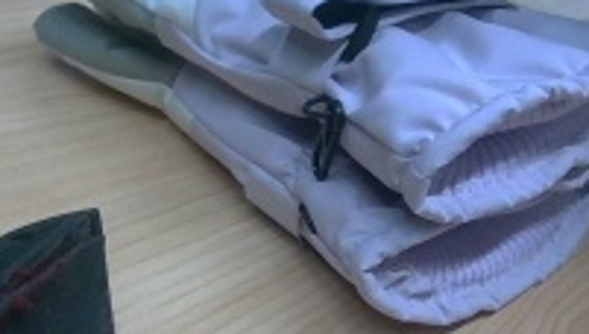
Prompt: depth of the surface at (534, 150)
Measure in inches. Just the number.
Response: 7.1

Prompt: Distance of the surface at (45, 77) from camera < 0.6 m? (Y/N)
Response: Y

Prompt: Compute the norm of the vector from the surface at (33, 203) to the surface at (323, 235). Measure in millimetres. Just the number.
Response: 102

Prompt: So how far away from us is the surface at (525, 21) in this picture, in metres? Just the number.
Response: 0.198

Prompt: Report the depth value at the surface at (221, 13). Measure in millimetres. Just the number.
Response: 214

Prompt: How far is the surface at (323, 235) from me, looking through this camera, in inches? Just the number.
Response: 6.9

